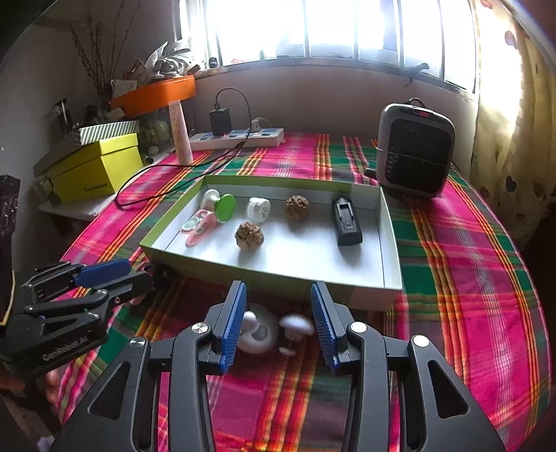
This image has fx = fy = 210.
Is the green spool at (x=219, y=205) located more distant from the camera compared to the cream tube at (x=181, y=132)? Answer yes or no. No
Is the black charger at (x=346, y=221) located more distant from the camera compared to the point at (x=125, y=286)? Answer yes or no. Yes
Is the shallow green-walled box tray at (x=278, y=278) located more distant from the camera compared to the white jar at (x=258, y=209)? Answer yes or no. No
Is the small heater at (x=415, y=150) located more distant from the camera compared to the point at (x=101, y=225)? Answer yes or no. No
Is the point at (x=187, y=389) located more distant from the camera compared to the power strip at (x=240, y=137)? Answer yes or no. No
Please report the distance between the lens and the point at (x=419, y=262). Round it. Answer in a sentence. The z-distance from the camera to the point at (x=419, y=262) is 7 inches.
